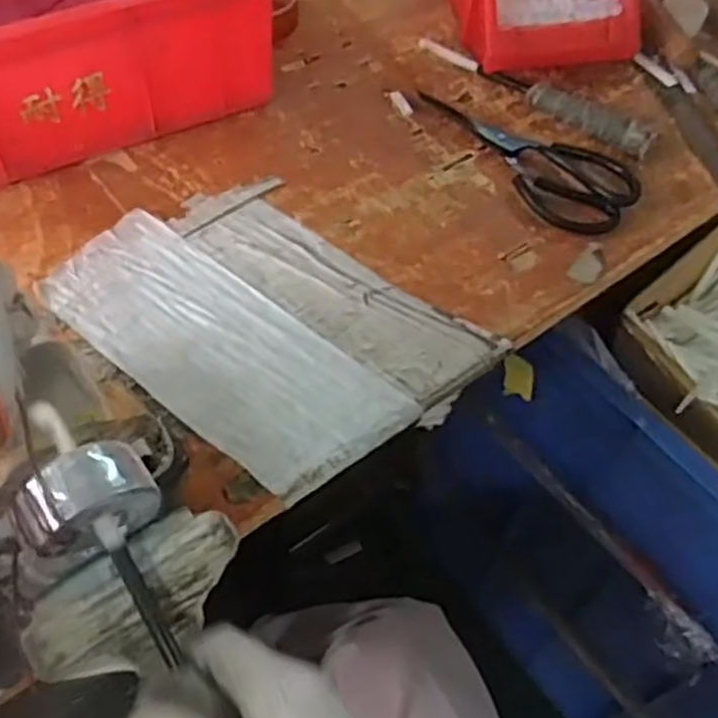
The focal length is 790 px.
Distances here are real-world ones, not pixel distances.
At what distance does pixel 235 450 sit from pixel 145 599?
0.200 metres

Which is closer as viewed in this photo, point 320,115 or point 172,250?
point 172,250

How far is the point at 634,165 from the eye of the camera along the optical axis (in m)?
0.733

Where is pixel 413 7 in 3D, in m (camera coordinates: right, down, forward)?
(0.060, -0.401, 0.872)

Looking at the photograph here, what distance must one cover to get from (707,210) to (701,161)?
79mm

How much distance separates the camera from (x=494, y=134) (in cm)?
76.0

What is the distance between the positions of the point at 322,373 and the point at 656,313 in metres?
0.360

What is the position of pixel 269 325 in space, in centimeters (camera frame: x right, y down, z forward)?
(-7.1, -2.8, 60.7)

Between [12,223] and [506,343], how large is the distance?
425 millimetres

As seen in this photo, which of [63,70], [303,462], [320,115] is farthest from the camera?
[320,115]

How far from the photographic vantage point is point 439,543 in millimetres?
1265

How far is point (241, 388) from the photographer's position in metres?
0.578

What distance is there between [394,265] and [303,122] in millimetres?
197

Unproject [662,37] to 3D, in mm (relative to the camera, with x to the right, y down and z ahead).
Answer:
(306, -330, 806)

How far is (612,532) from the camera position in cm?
81.6

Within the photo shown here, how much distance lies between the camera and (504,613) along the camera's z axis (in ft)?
4.002

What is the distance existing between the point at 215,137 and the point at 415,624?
46.8cm

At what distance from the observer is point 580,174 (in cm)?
71.3

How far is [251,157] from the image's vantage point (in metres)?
0.715

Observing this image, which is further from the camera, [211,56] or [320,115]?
[320,115]

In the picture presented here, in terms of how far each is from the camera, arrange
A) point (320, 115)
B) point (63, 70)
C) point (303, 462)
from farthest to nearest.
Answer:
point (320, 115)
point (63, 70)
point (303, 462)

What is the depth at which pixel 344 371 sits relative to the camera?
1.926 ft

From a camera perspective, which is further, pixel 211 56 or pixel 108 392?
pixel 211 56
